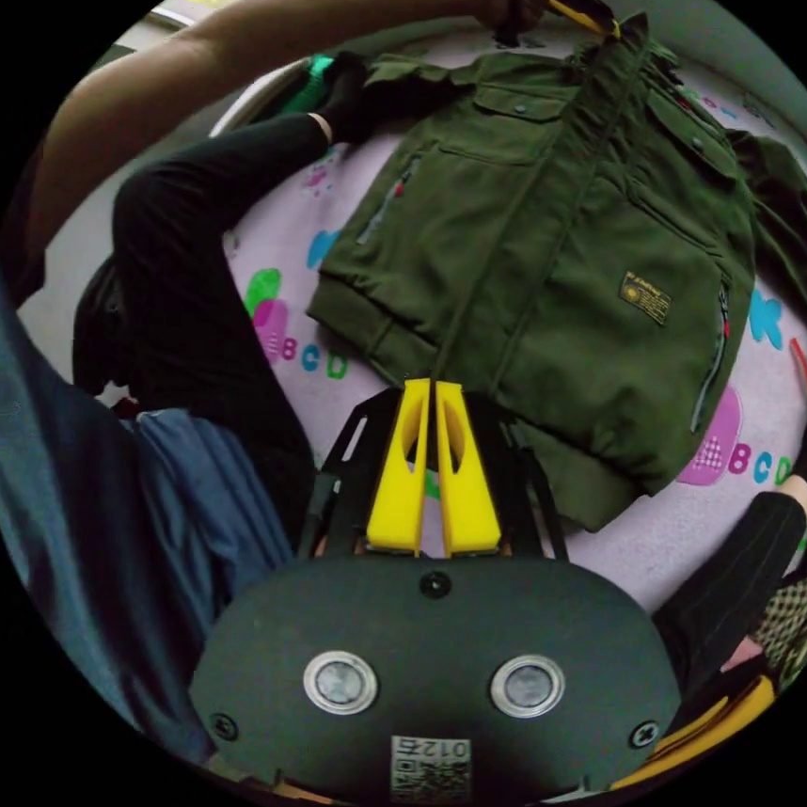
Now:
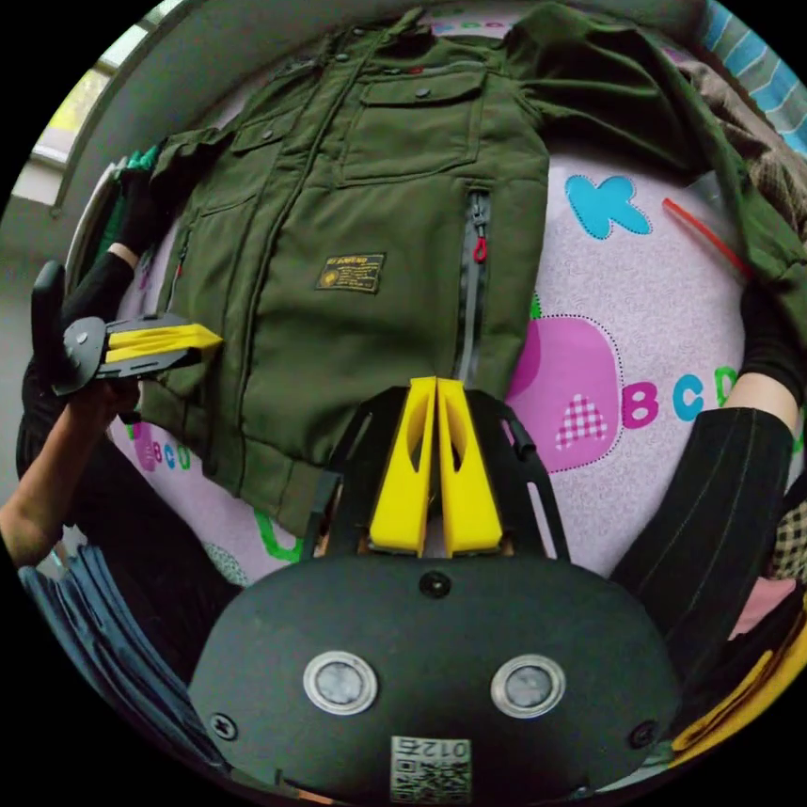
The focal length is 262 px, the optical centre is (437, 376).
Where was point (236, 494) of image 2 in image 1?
hidden
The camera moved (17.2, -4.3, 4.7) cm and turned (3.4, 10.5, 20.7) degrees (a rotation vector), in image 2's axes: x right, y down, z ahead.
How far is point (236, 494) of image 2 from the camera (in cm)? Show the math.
Match in image 1: hidden, so can't triangulate
Estimated depth ≈ 19.8 cm
